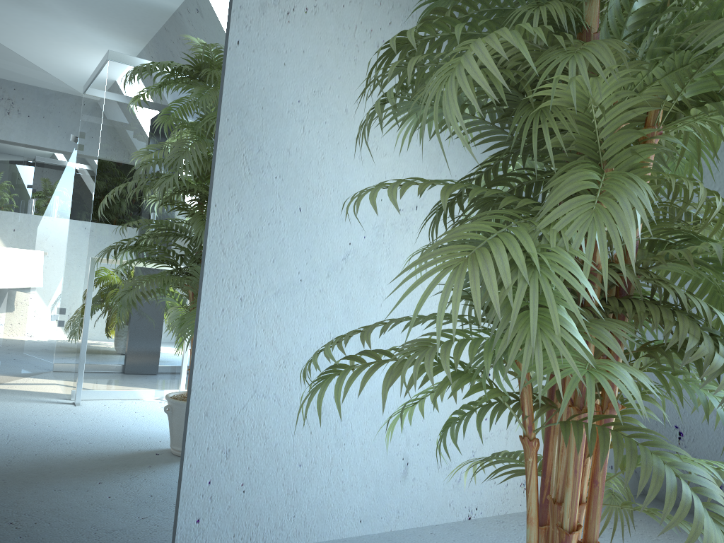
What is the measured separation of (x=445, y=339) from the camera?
232cm

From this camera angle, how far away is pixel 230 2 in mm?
1866

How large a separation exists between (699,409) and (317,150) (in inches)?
69.6

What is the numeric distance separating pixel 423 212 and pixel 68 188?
3.81ft

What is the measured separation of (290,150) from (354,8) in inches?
21.2

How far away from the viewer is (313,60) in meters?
2.00

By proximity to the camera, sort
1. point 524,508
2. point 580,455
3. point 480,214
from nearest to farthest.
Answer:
point 480,214 → point 580,455 → point 524,508

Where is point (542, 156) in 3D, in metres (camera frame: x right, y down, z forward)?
(0.35, -0.22, 1.22)

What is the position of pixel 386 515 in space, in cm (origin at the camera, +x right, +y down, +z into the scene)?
(9, 86, 221)

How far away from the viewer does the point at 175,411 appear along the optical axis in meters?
1.82

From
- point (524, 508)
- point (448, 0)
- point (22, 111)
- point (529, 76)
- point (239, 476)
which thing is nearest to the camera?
point (529, 76)

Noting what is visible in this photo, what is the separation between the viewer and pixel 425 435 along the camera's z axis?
229 cm

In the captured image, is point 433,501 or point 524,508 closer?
point 433,501

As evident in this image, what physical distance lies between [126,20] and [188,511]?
55.2 inches

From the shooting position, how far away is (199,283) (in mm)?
1846

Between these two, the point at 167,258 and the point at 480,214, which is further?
the point at 167,258

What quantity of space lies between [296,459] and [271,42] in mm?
1315

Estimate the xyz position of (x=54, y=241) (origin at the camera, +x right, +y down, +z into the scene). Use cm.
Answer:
(-80, -8, 164)

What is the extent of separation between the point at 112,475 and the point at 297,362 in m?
0.62

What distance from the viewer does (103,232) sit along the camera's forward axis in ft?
5.59

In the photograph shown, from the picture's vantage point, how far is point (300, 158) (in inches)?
78.2

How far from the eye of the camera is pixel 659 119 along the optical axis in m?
1.11

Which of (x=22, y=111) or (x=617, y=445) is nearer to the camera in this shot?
(x=617, y=445)
